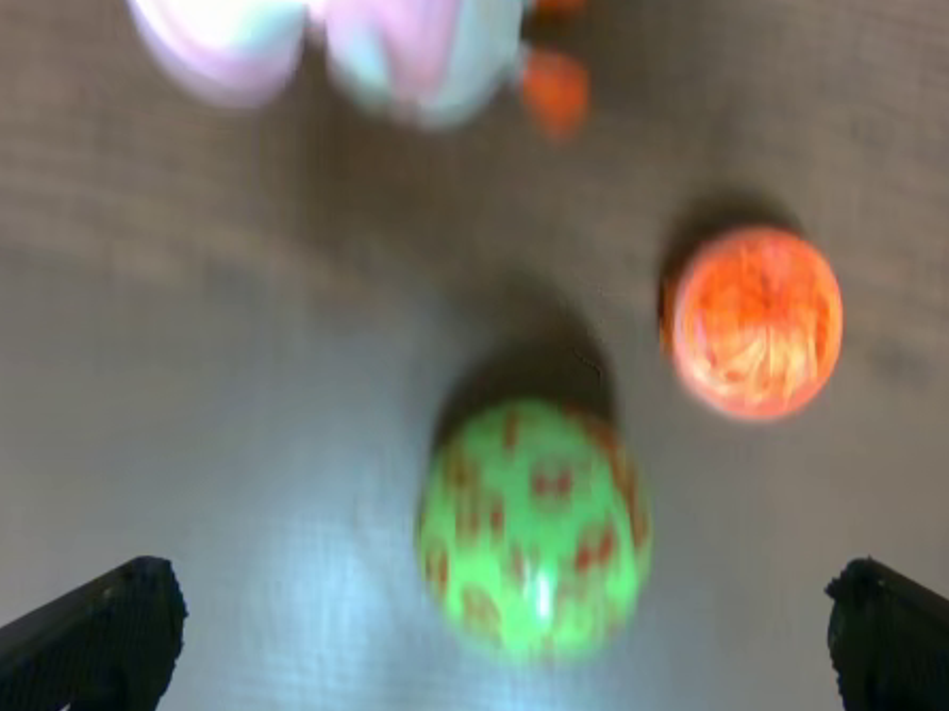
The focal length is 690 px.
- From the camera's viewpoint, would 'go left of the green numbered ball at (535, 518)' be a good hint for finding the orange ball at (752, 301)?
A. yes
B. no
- B.
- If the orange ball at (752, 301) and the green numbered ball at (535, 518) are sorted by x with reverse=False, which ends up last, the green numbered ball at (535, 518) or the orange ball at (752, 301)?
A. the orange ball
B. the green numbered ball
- A.
